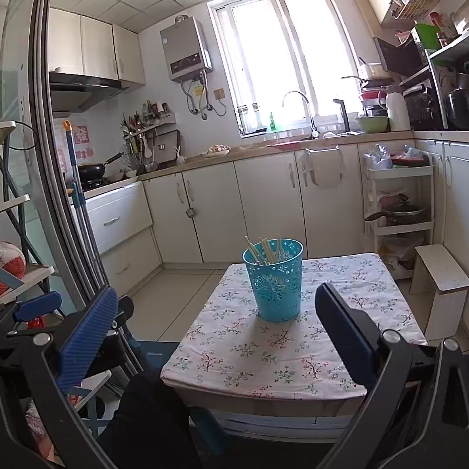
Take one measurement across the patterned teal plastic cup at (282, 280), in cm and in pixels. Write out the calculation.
Physical size ≈ 10.7 cm
Endpoints: (252, 289), (301, 275)
Size in the image = √((301 - 252)² + (289 - 275)²) = 51 px
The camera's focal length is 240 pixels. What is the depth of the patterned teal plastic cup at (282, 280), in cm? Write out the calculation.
Depth = focal length × physical size / size in the image = 240 × 10.7 / 51 = 50.4 cm
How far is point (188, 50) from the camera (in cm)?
162.5
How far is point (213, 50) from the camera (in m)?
1.710
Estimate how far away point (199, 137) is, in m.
2.011
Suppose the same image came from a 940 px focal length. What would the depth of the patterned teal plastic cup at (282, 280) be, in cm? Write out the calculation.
Depth = focal length × physical size / size in the image = 940 × 10.7 / 51 = 197.2 cm
